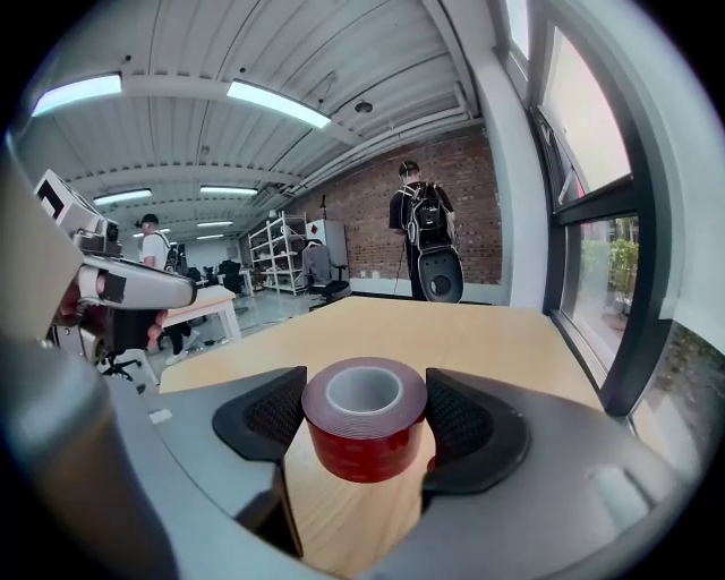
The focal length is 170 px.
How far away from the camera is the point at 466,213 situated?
1.994 metres

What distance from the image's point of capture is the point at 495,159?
1.346 metres

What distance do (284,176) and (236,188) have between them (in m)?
1.133

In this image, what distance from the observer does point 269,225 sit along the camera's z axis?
407.7cm

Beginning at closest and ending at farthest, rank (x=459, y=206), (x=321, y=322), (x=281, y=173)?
(x=321, y=322), (x=459, y=206), (x=281, y=173)

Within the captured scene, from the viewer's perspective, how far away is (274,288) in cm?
502.2

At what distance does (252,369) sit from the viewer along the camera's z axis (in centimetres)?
24.9

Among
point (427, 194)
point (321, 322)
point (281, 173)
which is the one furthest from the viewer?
point (281, 173)

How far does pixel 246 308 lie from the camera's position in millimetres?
3218

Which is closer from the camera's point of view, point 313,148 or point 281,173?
point 313,148

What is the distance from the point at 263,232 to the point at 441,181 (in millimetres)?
5099

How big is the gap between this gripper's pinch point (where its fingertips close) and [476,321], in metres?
0.336

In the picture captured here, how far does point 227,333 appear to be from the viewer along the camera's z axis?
4.771ft

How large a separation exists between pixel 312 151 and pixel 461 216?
2879mm

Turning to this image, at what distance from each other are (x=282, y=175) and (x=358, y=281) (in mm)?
3036

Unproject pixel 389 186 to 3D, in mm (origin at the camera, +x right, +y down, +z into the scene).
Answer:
(403, -1661, 2567)

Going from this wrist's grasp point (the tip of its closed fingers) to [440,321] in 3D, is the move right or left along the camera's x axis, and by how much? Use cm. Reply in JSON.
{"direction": "right", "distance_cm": 17.6}

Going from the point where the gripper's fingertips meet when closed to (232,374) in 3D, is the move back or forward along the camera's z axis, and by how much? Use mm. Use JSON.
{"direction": "forward", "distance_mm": 127}

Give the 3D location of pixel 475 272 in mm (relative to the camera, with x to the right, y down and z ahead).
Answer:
(1525, -199, 2114)

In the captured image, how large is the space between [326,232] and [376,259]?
1.020m

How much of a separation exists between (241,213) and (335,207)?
382.4 centimetres

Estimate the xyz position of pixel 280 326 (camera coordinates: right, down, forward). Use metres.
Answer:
(-0.224, 0.107, 0.421)

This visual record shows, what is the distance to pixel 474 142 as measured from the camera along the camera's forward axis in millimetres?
1638

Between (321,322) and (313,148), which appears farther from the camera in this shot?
(313,148)

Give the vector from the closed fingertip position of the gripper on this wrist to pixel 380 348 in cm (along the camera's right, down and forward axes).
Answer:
(3.4, 5.6, 18.6)

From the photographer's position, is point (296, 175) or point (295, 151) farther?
point (296, 175)

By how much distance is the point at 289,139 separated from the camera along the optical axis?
7.150 ft
